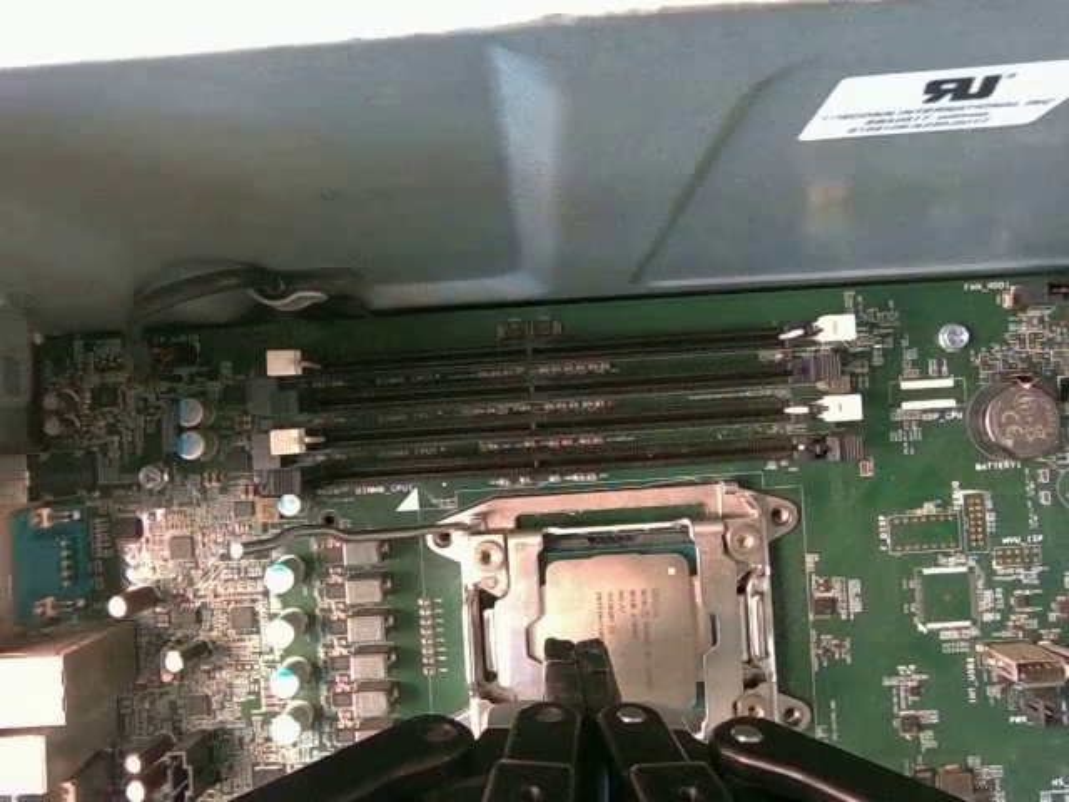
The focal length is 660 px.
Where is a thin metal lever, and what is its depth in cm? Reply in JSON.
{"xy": [336, 535], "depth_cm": 18.3}
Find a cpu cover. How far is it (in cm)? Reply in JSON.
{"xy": [735, 585], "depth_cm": 17.7}
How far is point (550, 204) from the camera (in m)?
0.11
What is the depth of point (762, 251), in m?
0.15
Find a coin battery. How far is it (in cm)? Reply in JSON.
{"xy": [1018, 416], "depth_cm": 17.8}
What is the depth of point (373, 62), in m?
0.07
